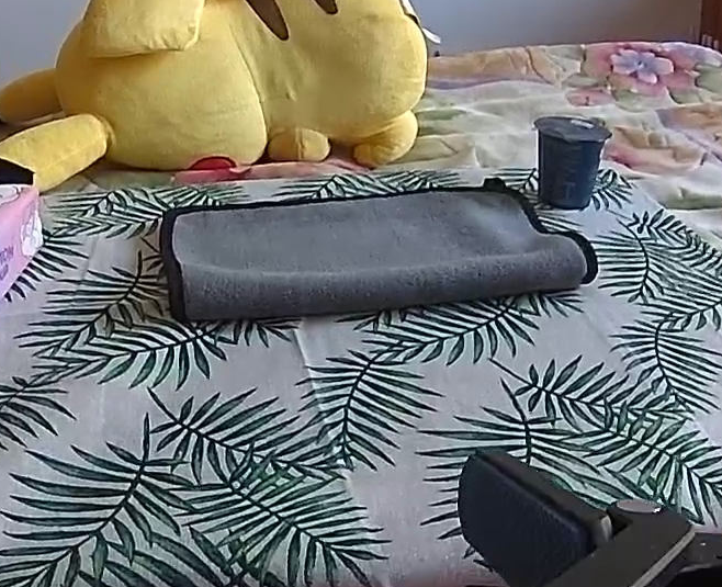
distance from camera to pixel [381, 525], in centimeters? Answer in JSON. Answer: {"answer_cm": 35}
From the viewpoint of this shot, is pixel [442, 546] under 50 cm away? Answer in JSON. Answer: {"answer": true}
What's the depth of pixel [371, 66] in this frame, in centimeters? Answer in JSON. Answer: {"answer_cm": 80}
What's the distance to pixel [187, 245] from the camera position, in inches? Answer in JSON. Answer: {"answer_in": 23}
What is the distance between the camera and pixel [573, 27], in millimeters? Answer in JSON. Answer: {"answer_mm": 1910}
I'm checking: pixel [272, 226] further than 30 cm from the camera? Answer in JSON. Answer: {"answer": true}
